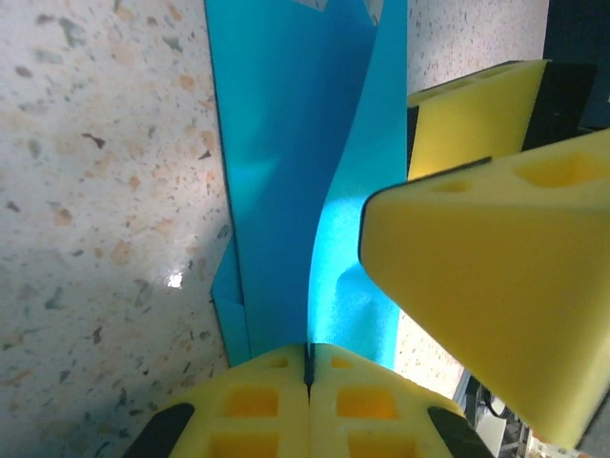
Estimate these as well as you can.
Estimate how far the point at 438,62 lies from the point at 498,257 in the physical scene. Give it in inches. I'd say 6 inches.
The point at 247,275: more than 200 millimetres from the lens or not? No
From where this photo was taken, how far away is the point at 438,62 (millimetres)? The camera is 177 millimetres from the point at 438,62.
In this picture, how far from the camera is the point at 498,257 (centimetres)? 5 centimetres, roughly.
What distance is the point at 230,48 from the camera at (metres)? 0.08 metres, roughly.
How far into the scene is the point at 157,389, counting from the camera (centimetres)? About 7 centimetres.
